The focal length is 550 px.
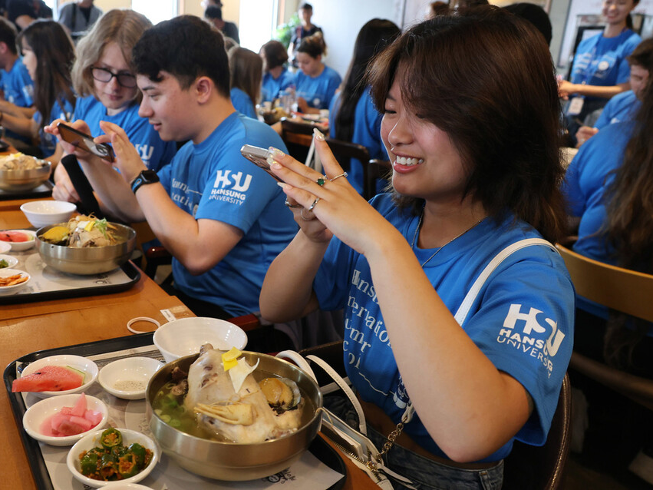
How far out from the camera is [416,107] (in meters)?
1.06

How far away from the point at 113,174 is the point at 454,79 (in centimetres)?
149

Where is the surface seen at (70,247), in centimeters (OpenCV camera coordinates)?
(-68, 1, 144)

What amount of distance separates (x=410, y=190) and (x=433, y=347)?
37 centimetres

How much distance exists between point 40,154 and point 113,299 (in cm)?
315

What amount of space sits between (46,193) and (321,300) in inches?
59.9

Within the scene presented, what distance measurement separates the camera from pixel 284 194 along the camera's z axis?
6.17 feet

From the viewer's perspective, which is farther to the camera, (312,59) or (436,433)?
(312,59)

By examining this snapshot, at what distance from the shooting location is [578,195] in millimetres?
2484

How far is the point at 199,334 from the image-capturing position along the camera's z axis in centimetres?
118

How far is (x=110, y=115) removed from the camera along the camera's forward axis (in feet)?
8.74

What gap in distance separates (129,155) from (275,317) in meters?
0.86

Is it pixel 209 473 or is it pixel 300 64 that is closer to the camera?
pixel 209 473

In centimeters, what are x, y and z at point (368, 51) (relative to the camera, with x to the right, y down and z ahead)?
(27, -122, 346)

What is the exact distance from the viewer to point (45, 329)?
4.01 feet

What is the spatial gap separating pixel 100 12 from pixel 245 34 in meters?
4.73

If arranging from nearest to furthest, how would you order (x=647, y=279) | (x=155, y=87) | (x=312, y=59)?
1. (x=647, y=279)
2. (x=155, y=87)
3. (x=312, y=59)

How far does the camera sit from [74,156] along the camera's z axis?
6.61 ft

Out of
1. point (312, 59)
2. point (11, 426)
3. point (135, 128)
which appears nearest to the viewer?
point (11, 426)

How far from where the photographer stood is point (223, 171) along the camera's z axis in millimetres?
1770

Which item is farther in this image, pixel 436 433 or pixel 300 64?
pixel 300 64

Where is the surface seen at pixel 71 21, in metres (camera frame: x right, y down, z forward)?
(-3.46, -3.04, 7.32)

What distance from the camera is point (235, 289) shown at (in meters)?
1.87
